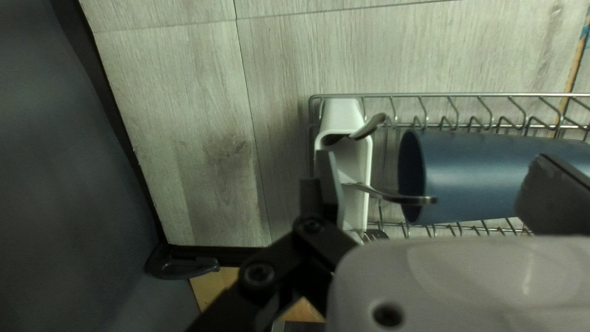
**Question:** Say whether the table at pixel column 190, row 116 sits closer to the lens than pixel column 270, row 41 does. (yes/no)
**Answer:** No.

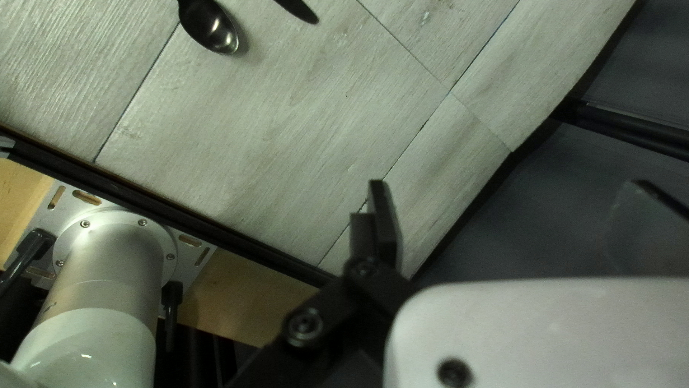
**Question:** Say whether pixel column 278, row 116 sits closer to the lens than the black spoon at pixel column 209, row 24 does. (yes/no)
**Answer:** No.

